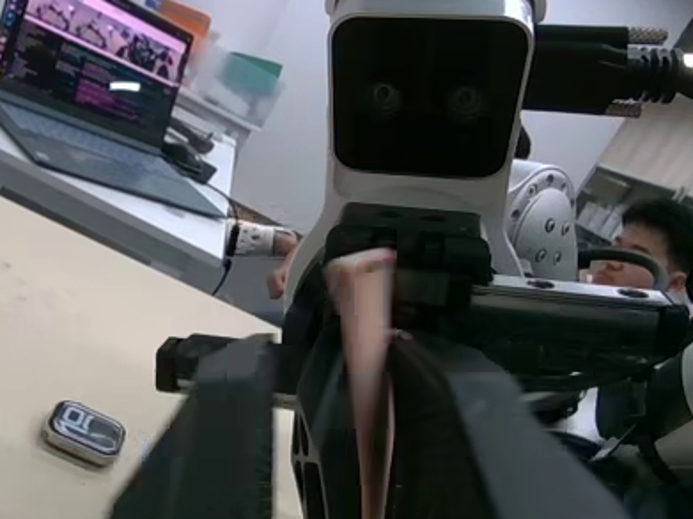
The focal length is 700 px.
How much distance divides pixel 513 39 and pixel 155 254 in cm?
81.7

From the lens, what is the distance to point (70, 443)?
1.086ft

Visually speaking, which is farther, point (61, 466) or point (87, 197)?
point (87, 197)

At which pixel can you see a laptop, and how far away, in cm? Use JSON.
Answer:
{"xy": [82, 54], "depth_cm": 105.2}

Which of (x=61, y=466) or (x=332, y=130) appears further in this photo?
(x=61, y=466)

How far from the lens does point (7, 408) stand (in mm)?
337

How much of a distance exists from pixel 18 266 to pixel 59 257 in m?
0.055

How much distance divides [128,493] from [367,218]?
0.113 metres

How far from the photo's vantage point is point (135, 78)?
44.53 inches

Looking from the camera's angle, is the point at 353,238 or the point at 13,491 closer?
the point at 353,238

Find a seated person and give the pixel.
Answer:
[674,243]

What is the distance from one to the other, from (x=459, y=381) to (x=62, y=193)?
0.879 metres

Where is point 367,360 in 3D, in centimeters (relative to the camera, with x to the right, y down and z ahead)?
(0.3, 1.4, 9.8)

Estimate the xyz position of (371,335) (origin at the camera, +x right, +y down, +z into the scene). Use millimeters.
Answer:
(3, 11, 100)

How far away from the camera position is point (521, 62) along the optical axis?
157 mm

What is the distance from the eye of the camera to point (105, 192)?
2.991ft

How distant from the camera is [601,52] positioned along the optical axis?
0.167m

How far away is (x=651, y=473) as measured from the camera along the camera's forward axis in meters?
0.336

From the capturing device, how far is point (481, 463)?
65 mm
